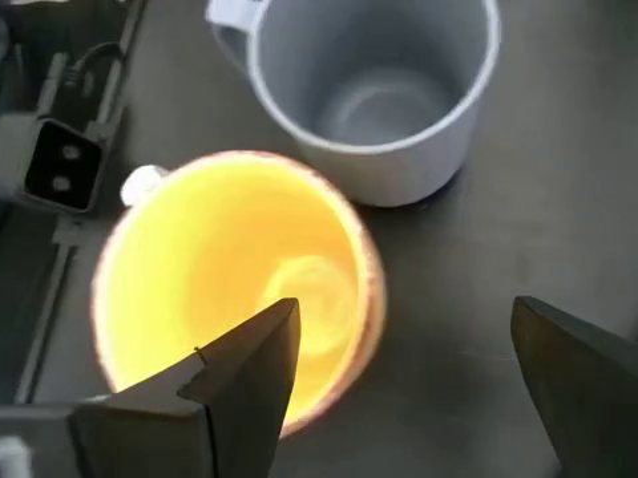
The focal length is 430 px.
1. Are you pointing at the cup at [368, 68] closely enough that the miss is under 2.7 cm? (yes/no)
No.
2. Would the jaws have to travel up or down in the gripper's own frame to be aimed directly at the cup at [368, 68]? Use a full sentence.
In the end effector's frame, pointing straight at the cup at [368, 68] requires the gripper to move up.
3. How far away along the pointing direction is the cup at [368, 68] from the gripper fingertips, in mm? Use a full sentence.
Counting only the direction the gripper points, the cup at [368, 68] is ahead of the jaw tips by 156 mm.
